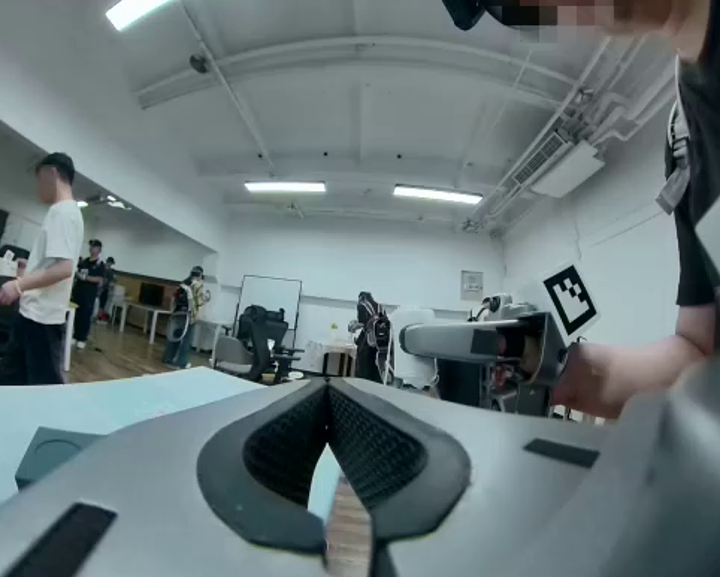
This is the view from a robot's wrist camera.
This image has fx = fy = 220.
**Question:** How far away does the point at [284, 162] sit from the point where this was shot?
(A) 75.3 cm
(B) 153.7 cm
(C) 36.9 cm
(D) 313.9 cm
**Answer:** (D)

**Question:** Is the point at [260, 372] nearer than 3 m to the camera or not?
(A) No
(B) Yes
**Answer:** (B)

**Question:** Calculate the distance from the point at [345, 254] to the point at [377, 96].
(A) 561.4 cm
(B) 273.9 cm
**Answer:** (B)

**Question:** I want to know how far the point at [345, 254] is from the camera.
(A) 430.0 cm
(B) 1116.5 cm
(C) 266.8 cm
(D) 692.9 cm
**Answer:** (A)

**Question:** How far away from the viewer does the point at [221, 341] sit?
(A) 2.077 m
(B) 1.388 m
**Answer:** (A)

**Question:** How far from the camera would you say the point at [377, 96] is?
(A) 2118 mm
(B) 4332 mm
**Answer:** (A)

